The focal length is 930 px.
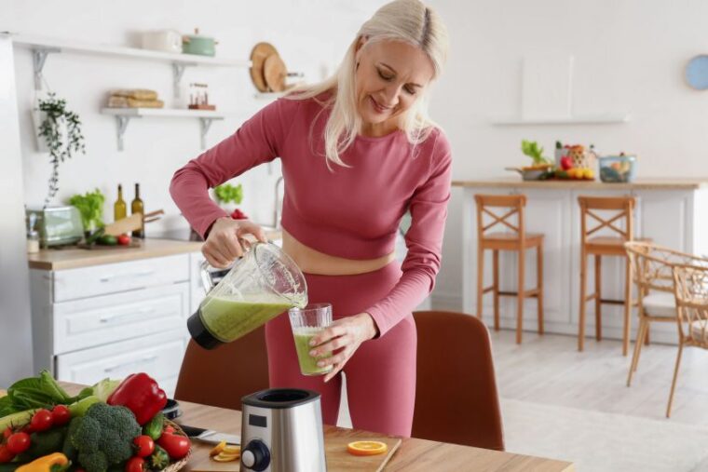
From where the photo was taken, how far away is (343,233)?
73.5 inches

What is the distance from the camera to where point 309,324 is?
1437 mm

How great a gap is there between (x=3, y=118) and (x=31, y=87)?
754 millimetres

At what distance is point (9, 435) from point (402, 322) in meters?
0.83

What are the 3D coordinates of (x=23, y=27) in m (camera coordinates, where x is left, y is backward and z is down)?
(1.48, -4.16, -0.94)

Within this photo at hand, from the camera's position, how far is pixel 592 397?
453 centimetres

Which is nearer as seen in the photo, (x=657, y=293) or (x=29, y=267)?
(x=29, y=267)

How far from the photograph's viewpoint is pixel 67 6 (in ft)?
14.3

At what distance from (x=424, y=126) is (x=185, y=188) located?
1.66 feet

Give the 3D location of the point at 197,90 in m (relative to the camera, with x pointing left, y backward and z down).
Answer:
(0.87, -5.13, -0.80)

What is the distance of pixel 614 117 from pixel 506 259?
4.19 ft

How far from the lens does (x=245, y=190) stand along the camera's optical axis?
5543 mm

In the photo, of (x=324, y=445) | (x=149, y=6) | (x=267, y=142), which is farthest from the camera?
(x=149, y=6)

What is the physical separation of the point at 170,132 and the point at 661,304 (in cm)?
269

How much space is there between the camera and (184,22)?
16.6 feet

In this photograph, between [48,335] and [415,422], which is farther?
[48,335]

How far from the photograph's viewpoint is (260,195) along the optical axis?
5.67m

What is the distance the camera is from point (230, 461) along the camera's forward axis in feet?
4.74

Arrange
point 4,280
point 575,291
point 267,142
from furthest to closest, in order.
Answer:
point 575,291 > point 4,280 > point 267,142

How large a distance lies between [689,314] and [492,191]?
6.74 ft

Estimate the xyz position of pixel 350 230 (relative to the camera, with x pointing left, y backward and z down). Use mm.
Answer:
(7, -1860, -11)

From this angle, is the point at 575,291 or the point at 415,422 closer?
the point at 415,422

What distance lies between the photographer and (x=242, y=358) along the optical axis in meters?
2.12
